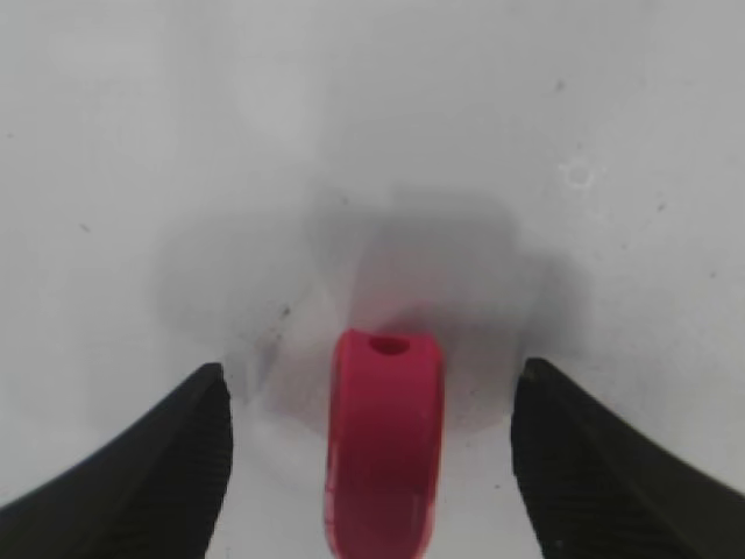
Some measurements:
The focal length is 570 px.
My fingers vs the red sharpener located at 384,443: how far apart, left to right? 0.2 centimeters to the right
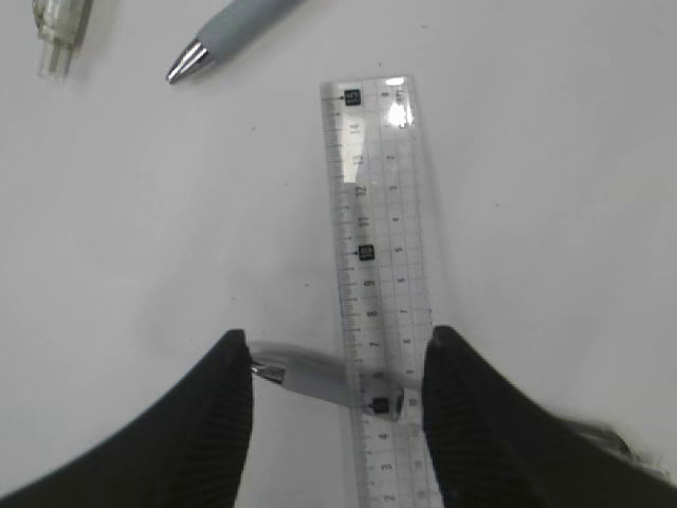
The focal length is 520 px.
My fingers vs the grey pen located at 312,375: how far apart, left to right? 0.7 centimeters to the left
